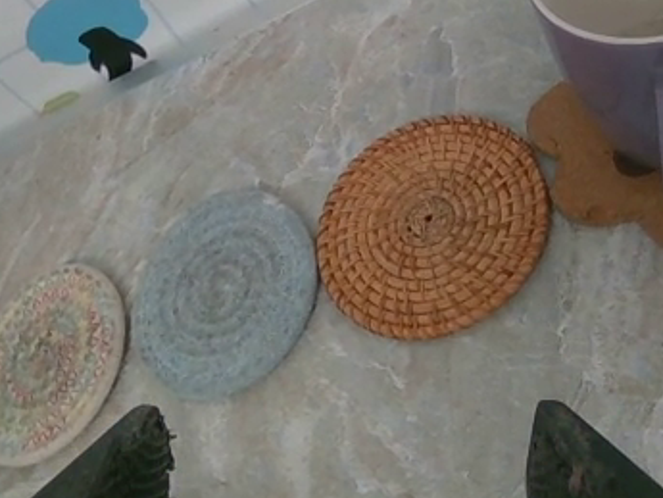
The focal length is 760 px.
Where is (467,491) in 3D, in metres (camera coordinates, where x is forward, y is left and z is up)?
(0.278, -0.049, -0.086)

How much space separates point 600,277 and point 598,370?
36 mm

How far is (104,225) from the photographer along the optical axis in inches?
17.30

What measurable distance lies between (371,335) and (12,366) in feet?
0.688

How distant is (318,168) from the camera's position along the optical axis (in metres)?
0.380

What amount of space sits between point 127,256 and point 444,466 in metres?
0.216

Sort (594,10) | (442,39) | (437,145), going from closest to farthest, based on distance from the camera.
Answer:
(594,10), (437,145), (442,39)

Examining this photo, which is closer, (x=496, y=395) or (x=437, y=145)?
(x=496, y=395)

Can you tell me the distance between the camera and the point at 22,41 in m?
0.507

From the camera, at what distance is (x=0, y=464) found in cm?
38.2

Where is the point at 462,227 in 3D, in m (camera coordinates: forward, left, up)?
(0.319, -0.055, 0.009)

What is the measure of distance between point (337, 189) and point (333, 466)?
12.6cm

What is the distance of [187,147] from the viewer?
0.436 m

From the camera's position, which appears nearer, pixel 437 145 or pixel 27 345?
pixel 437 145

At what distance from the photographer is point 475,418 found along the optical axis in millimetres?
287

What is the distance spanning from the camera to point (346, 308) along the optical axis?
330 millimetres

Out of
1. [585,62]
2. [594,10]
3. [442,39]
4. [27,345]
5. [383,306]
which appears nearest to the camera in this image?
[585,62]

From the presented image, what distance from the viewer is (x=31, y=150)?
51.3 cm

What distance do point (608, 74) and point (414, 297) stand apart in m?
0.124

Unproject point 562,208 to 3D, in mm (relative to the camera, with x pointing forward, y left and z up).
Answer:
(300, -92, 16)

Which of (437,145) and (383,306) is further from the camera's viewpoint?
(437,145)

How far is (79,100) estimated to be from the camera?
0.549 meters

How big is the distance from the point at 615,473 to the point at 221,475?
0.275 meters
